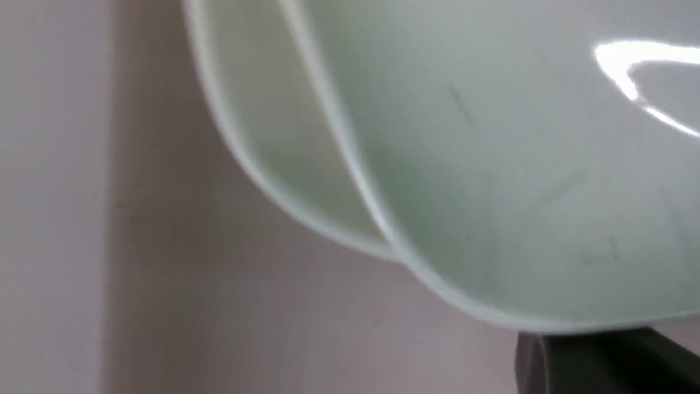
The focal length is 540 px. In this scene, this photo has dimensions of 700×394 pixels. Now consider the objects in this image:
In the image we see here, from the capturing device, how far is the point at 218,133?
0.543 feet

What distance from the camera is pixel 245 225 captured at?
0.170 metres

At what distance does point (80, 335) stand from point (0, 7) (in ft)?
0.326

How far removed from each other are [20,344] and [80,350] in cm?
1.7

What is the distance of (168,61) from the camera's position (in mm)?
161

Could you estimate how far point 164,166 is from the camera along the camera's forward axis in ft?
0.542

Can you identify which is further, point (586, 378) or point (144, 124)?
point (144, 124)

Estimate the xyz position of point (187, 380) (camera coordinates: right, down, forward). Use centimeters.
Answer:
(-5.2, 5.9, 17.4)

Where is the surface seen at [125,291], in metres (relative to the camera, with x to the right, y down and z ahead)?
(-0.070, 0.029, 0.169)

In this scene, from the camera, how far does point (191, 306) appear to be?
172 mm

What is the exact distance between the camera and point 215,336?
17.3cm

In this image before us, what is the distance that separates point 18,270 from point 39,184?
0.090 ft

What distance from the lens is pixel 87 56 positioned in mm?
159

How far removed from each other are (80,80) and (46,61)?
10 mm

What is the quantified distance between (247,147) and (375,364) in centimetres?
9.0

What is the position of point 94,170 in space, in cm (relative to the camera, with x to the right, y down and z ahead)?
(-7.7, -0.8, 16.4)

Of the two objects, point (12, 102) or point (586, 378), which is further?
point (12, 102)

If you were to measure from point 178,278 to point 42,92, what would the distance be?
0.220 ft

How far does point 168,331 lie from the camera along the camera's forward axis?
172 millimetres

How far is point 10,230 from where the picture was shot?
0.535 ft
